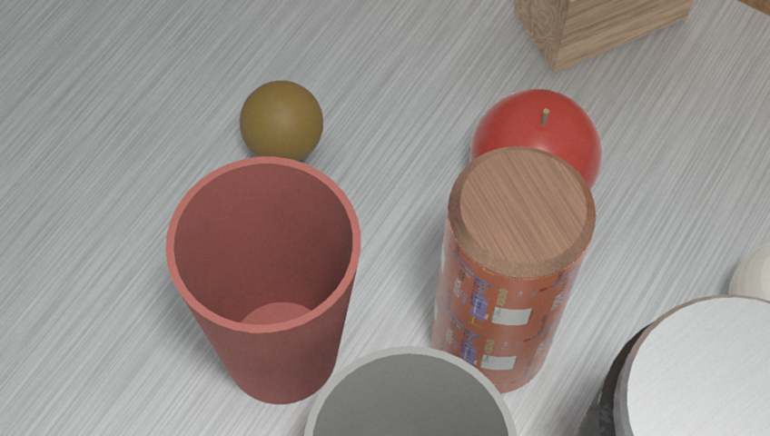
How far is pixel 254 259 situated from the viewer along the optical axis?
0.53m

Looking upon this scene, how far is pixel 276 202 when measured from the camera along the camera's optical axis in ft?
1.61

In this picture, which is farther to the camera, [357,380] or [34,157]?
[34,157]

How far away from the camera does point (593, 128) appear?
0.56 metres

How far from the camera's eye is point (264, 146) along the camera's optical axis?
571mm

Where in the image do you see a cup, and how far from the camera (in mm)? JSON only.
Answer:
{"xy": [268, 272], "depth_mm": 537}

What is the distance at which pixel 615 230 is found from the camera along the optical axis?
0.58 m

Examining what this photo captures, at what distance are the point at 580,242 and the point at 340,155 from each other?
19.3 cm

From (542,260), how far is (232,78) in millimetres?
246

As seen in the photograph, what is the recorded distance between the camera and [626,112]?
2.017 ft

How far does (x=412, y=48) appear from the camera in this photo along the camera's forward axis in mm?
630

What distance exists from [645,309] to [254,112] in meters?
0.20

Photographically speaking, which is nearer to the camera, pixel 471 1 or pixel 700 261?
pixel 700 261

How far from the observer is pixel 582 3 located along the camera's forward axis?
0.58m

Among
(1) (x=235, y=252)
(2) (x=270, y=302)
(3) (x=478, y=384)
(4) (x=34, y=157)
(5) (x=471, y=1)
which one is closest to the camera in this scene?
(3) (x=478, y=384)

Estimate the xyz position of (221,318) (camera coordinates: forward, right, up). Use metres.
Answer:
(0.440, -0.058, -0.036)

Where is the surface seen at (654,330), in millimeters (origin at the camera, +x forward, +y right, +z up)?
(398, 87, -36)

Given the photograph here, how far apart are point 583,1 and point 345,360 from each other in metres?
0.20
